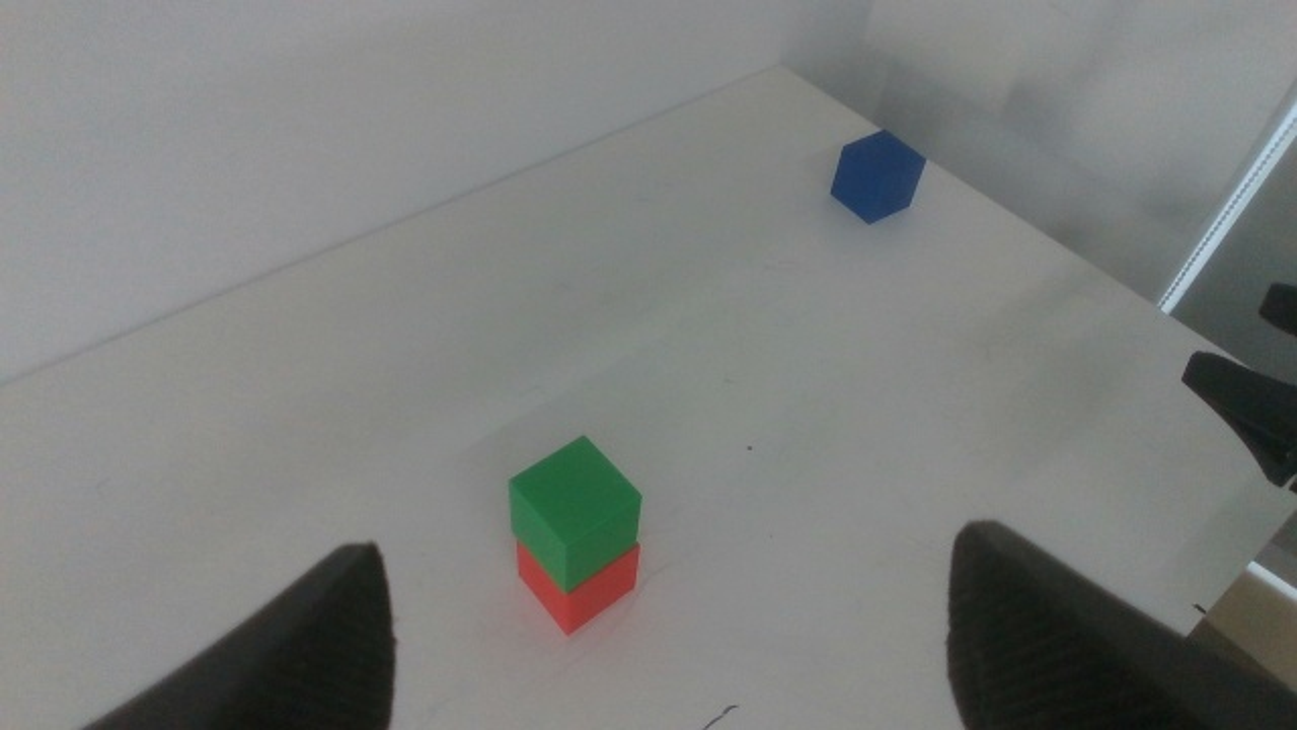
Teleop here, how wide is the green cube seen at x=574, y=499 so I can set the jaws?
It measures about 6.6cm.
